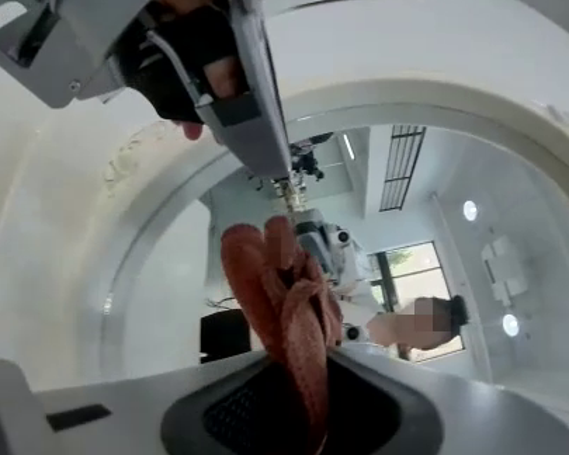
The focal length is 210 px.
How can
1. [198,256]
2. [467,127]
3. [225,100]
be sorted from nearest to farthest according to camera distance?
1. [225,100]
2. [467,127]
3. [198,256]

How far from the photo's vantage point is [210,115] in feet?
0.266

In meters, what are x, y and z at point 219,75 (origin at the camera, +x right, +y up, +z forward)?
(-0.025, 0.056, 0.069)

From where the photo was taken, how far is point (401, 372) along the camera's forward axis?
0.061 meters

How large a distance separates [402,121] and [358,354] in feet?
0.859

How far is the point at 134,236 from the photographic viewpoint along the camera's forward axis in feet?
0.801

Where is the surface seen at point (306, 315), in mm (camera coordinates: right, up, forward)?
(10, -40, 91)

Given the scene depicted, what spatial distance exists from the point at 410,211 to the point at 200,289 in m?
6.970

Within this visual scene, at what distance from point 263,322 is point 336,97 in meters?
0.240

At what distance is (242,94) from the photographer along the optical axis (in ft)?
0.240

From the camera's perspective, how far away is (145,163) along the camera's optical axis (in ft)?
0.828

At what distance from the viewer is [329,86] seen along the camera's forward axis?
0.212m

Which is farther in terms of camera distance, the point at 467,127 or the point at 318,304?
the point at 467,127

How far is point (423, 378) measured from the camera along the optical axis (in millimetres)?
53

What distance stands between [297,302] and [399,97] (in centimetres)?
24.8

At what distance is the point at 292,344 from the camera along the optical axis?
0.084 m

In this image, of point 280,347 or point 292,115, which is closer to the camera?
point 280,347
